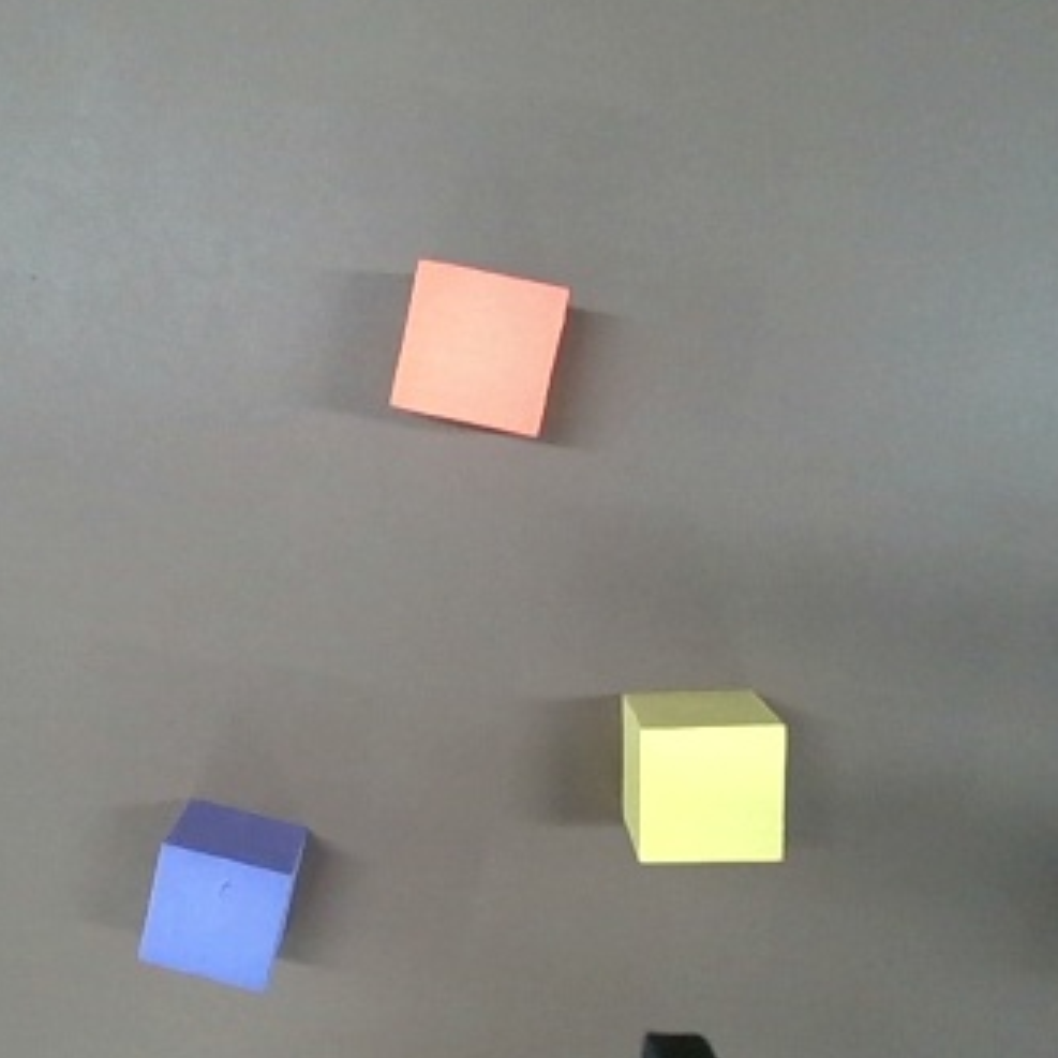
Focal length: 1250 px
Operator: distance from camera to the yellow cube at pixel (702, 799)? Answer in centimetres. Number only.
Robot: 52.8
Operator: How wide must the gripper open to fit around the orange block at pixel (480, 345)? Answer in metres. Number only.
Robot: 0.060
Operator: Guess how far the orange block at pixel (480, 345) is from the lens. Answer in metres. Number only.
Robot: 0.505
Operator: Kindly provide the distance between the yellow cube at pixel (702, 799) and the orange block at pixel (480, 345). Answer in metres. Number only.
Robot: 0.211
